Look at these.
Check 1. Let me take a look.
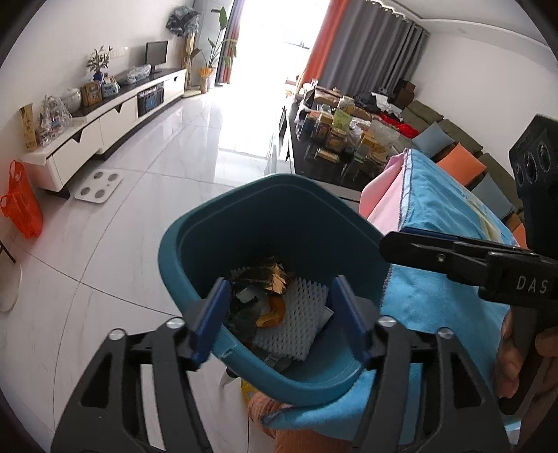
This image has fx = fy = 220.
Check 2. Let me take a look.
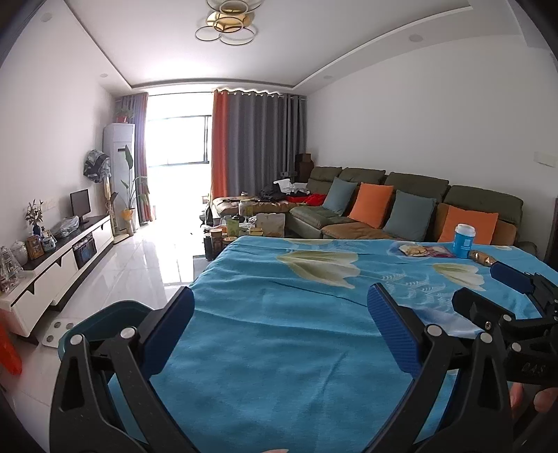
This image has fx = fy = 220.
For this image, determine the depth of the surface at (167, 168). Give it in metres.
3.354 m
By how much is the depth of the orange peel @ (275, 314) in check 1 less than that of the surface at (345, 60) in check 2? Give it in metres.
1.762 m
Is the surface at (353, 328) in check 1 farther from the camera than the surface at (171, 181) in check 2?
No
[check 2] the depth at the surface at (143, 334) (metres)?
0.061 m
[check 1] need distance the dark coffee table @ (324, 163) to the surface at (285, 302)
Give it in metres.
0.737 m
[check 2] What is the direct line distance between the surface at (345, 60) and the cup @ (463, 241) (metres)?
2.708 m
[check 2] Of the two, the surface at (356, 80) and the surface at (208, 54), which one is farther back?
The surface at (356, 80)
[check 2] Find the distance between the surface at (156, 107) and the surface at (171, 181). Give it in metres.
1.424 m
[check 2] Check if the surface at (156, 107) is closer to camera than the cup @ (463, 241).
No
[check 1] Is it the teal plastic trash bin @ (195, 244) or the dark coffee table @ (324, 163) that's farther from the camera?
The dark coffee table
